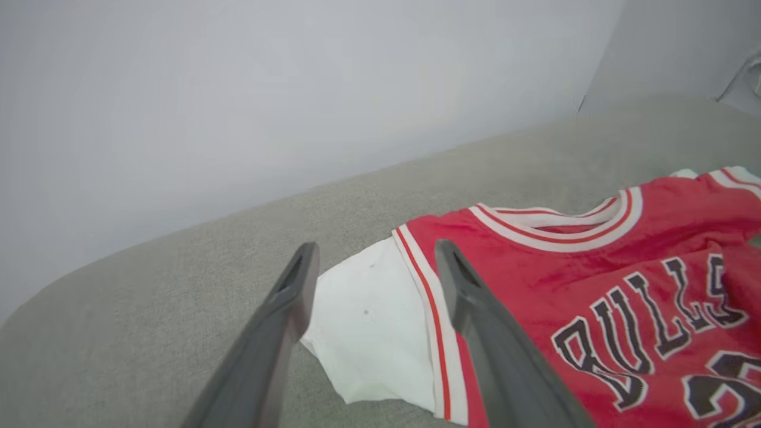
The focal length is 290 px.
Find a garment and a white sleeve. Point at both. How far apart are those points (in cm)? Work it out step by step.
Garment: at (664, 293), depth ≈ 21.8 cm
White sleeve: at (365, 336), depth ≈ 22.3 cm
Difference across the image ≈ 23.4 cm
Depth difference = 22.3 - 21.8 = 0.5 cm
Total distance = √(difference across the image² + depth difference²) = √(23.4² + 0.5²) = 23.4 cm
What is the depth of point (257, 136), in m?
0.41
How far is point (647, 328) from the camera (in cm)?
20.4
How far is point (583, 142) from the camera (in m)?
0.41
